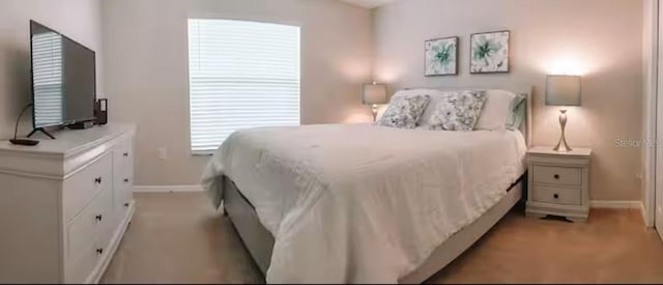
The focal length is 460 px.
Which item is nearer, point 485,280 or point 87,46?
point 485,280

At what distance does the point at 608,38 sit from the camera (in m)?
3.65

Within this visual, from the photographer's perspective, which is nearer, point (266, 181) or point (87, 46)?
point (266, 181)

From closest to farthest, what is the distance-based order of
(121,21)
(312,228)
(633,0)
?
(312,228) < (633,0) < (121,21)

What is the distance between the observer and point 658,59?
3047 millimetres

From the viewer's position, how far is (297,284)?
1475 millimetres

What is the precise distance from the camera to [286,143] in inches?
103

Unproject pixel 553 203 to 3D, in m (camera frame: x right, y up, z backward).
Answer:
(1.69, -0.46, -3.47)

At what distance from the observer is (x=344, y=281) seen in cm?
150

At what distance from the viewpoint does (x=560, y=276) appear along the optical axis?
125 cm

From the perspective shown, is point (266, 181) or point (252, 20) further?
point (252, 20)

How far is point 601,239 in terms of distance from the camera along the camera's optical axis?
8.27ft

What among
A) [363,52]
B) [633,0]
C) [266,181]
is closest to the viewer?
[266,181]

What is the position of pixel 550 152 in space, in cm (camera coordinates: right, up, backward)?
(168, -8, -351)

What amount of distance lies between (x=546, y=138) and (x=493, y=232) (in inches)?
58.7

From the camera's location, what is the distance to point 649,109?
3197 mm

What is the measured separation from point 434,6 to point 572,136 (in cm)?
191

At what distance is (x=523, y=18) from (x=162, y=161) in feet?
11.9

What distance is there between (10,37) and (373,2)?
3.72 m

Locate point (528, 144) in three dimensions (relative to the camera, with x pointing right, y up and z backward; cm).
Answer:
(171, -2, -396)

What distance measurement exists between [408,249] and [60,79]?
7.28ft

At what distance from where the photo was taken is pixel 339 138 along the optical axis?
9.55ft

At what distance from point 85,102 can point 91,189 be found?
103cm
